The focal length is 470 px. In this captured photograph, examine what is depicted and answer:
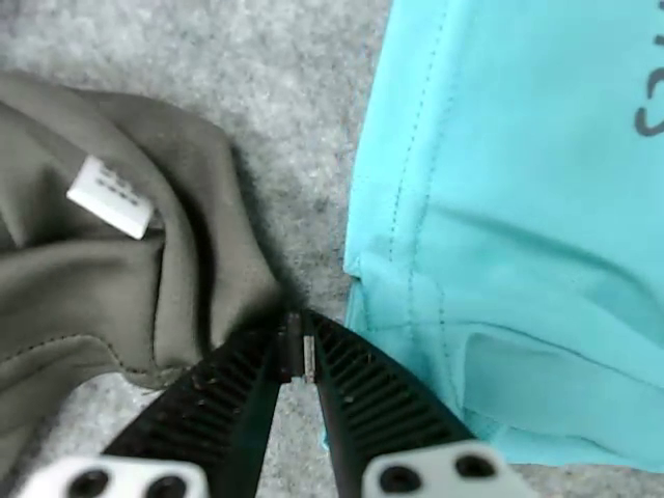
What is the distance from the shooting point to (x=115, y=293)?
0.322ft

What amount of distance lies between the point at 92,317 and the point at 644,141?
0.433ft

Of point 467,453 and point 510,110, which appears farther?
point 510,110

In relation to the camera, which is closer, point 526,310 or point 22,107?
point 22,107

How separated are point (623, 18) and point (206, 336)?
0.12 metres

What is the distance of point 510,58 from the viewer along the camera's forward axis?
10.7 cm

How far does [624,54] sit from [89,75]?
0.12 meters

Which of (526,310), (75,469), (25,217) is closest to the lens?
(75,469)

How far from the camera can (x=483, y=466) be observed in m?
0.08

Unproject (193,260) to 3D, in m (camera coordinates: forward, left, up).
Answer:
(0.096, 0.026, -0.004)

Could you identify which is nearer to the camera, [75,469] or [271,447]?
[75,469]

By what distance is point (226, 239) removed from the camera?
9.9 centimetres

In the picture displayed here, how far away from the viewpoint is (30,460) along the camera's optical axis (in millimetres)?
133

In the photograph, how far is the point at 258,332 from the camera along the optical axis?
0.363 feet

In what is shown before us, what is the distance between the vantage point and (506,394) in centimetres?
12.1

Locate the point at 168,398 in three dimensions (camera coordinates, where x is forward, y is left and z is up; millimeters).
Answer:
(91, 29, -30)

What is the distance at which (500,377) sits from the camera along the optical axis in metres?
0.12

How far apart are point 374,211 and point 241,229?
0.03m

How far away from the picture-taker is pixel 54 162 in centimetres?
9.0

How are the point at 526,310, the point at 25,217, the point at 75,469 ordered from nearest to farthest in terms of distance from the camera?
1. the point at 75,469
2. the point at 25,217
3. the point at 526,310

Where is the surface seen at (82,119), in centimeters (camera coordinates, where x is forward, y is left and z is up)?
(9.1, 4.5, 2.4)

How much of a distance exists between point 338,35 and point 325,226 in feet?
0.15
